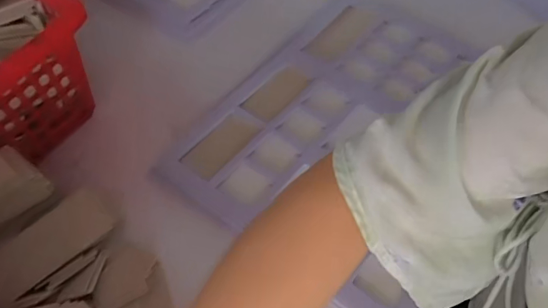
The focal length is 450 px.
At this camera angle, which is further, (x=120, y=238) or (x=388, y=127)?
(x=120, y=238)

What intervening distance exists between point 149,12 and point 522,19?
0.627 m

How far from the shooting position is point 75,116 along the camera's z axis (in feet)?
2.031

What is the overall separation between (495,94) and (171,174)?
1.340ft

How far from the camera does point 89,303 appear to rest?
1.582ft

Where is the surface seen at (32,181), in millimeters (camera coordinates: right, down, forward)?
(-254, 30, 506)

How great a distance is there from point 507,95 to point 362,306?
0.292 m

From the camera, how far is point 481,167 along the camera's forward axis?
0.767ft

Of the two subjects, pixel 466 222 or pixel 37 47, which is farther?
pixel 37 47

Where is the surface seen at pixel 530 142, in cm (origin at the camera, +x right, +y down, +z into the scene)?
(13.1, -0.6, 21.8)

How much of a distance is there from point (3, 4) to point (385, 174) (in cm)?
54.4

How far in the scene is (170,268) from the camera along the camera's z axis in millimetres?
519

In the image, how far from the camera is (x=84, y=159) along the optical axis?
24.20 inches

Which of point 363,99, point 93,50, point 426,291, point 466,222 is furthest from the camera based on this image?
point 93,50

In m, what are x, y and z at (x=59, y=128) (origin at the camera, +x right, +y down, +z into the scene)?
(-0.271, -0.032, 0.605)

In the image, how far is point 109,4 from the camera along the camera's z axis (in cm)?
76.1

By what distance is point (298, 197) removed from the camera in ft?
0.942

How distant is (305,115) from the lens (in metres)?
0.599

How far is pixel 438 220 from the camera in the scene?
258 millimetres

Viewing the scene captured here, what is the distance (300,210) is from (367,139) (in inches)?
2.41

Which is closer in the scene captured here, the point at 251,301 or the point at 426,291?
the point at 251,301

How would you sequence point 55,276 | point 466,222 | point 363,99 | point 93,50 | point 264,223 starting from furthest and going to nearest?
1. point 93,50
2. point 363,99
3. point 55,276
4. point 264,223
5. point 466,222

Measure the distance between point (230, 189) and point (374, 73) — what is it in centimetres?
26.9
